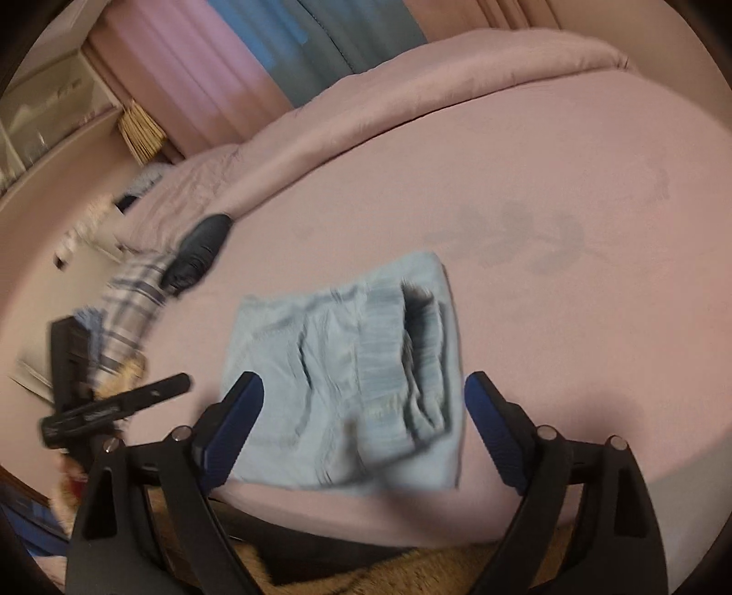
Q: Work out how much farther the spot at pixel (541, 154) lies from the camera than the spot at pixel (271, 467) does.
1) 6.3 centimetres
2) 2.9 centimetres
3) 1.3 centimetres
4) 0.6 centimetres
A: 1)
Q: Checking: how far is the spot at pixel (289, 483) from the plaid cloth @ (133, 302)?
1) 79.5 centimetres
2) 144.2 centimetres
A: 1)
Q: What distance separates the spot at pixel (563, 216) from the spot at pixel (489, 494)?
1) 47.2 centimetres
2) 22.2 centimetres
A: 2)
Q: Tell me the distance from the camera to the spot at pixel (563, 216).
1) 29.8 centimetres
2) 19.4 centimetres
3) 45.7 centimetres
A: 2)
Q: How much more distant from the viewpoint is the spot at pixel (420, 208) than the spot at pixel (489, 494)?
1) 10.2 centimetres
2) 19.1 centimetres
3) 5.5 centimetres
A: 2)
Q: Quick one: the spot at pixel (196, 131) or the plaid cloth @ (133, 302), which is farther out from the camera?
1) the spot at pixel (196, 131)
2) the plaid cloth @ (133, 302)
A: 1)
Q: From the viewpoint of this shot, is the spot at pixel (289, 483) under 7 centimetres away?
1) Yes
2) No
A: 2)
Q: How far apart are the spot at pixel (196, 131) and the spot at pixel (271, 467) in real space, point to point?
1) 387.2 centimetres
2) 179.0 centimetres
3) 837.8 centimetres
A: 2)
